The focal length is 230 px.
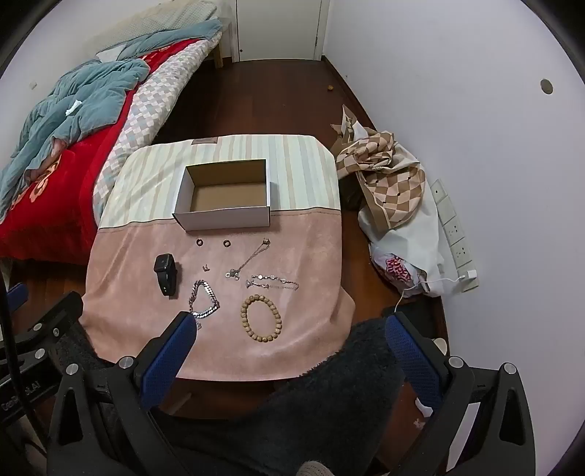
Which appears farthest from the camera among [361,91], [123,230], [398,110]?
[361,91]

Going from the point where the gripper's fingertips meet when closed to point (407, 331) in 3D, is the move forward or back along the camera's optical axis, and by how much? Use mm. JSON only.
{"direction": "back", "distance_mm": 44}

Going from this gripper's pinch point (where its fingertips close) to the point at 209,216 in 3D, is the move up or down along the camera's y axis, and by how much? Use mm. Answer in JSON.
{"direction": "up", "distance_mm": 96}

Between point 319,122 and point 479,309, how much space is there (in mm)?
1355

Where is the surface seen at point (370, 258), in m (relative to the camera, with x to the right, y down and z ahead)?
(0.333, 0.041, 0.902)

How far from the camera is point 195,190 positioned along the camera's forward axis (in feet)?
1.56

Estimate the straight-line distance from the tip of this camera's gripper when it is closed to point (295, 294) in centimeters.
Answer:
27.3

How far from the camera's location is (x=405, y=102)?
2.698 feet

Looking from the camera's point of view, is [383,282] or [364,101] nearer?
[383,282]

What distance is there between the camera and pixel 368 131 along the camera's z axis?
992mm

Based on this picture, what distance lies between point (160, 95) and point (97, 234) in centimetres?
65.5

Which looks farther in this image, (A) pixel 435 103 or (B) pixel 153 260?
(A) pixel 435 103

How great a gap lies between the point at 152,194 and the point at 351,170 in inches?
25.94

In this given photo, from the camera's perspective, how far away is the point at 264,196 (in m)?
0.48

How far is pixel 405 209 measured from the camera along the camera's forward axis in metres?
0.74

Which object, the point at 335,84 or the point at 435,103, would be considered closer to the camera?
the point at 435,103

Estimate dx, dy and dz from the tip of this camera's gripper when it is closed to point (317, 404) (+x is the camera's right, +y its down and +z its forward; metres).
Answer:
(0.039, 0.199, 0.153)

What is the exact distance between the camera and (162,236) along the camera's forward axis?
42.5 cm

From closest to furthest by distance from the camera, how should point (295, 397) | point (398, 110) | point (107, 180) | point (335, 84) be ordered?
point (295, 397), point (107, 180), point (398, 110), point (335, 84)

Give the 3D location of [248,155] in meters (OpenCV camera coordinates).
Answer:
(-0.108, -0.234, 0.525)

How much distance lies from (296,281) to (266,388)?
0.55 metres

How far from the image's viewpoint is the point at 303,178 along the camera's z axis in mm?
503

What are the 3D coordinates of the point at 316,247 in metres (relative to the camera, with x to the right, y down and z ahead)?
(0.049, -0.003, 0.438)

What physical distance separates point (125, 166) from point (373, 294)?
995 mm

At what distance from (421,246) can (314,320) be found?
0.57m

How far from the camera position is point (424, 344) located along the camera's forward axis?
7.4cm

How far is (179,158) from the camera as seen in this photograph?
0.51 metres
